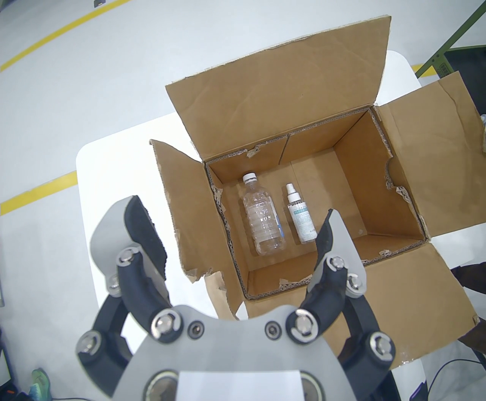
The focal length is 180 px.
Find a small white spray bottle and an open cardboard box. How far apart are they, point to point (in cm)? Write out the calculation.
Small white spray bottle: pixel (300, 215), depth ≈ 39.6 cm
Open cardboard box: pixel (384, 159), depth ≈ 29.5 cm
Gap across the image ≈ 14.9 cm
Depth gap = 39.6 - 29.5 = 10.1 cm
Total distance = √(gap across the image² + depth gap²) = √(14.9² + 10.1²) = 18.0 cm
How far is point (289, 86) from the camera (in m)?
0.24
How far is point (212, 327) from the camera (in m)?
0.06
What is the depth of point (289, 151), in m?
0.38
